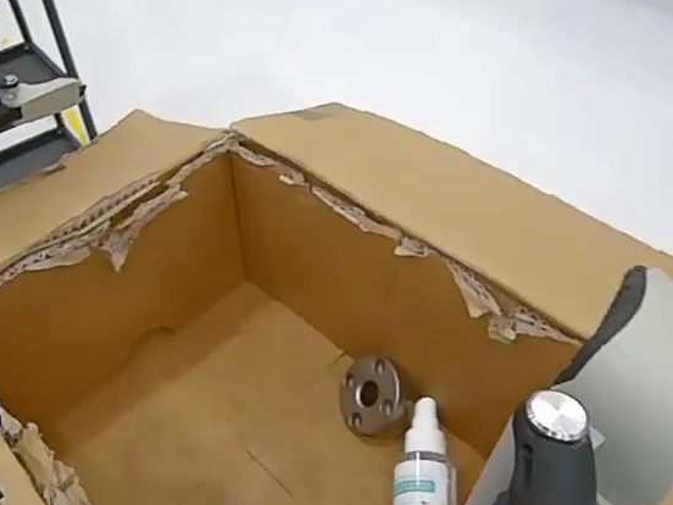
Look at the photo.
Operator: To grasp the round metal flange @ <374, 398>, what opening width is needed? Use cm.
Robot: 5.0 cm
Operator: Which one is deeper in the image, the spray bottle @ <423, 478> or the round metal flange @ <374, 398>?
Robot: the round metal flange
